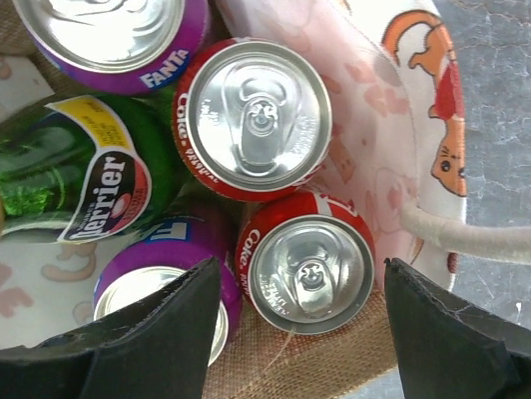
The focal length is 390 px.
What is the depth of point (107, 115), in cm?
14.1
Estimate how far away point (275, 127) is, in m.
0.144
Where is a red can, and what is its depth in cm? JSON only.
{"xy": [254, 123], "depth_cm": 14.2}
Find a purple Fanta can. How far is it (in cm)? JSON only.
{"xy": [123, 40], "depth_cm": 13.2}
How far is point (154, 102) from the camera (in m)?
0.167
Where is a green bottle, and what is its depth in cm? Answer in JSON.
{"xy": [85, 168], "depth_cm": 11.9}
